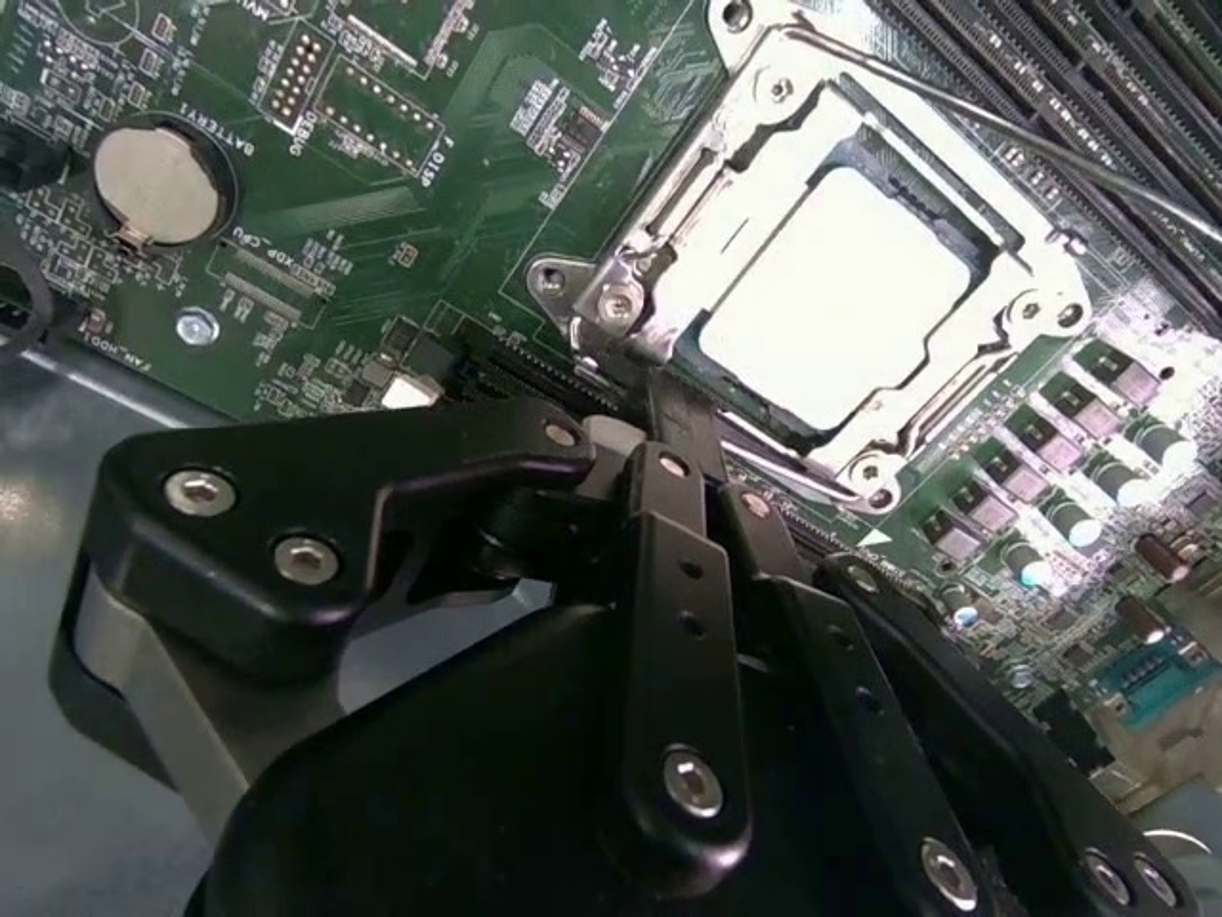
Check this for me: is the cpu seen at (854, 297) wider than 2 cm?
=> yes
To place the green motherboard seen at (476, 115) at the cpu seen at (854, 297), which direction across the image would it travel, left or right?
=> right
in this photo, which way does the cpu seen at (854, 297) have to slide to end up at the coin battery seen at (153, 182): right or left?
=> left
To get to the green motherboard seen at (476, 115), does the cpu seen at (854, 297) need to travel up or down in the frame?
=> up
